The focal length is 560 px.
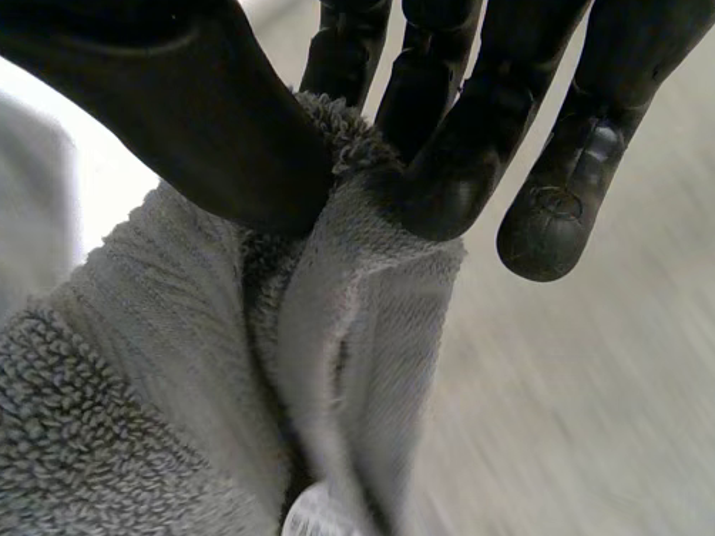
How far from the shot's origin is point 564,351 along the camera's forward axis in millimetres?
547

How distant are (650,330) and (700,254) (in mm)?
83

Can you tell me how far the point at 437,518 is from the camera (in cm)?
56.2

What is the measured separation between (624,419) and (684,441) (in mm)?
50

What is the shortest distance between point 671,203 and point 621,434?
0.738ft

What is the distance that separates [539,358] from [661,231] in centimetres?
16.9

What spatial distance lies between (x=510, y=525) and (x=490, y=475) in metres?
0.048

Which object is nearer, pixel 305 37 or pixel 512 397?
pixel 512 397

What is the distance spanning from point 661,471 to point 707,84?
372 millimetres

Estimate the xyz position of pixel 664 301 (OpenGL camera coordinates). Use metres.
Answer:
(0.287, -0.031, -0.518)

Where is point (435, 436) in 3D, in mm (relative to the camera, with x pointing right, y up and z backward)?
(81, -177, -584)

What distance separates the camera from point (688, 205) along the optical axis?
52.8cm

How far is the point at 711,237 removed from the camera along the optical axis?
51.2 cm

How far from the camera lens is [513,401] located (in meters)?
0.557

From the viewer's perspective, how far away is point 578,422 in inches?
20.68

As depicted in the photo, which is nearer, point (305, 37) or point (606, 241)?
point (606, 241)

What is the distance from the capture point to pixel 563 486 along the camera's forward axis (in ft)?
1.700

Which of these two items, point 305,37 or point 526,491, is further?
point 305,37

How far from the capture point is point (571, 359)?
0.542 metres

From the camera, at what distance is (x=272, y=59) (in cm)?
82.6

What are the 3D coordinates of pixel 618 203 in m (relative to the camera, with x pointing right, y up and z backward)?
(0.261, 0.065, -0.557)
